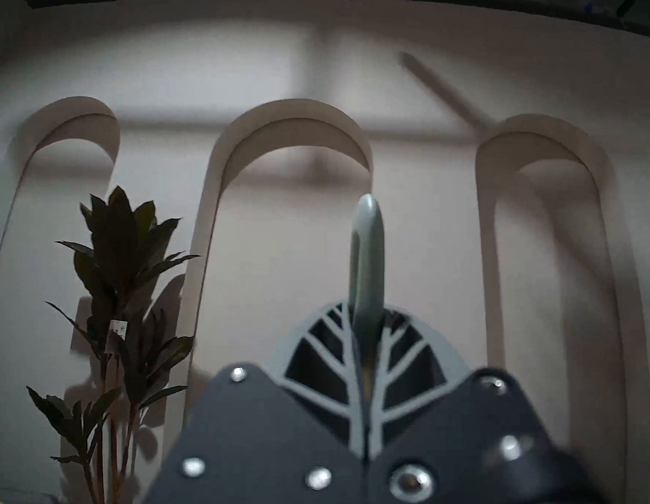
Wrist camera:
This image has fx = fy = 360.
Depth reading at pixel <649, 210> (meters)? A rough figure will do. It's 1.5 m away.
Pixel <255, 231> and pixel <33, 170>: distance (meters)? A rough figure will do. approx 1.5 m
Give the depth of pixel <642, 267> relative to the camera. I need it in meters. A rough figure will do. 1.5 m from the camera.
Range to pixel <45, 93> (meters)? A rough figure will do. It's about 1.9 m away.
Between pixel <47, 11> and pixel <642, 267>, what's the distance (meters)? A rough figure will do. Best guess: 4.0 m.
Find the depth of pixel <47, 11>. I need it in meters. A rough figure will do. It's 2.1 m away.
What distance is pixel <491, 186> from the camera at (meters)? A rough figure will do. That's 1.8 m.
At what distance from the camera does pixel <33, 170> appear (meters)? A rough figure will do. Its depth is about 2.0 m.
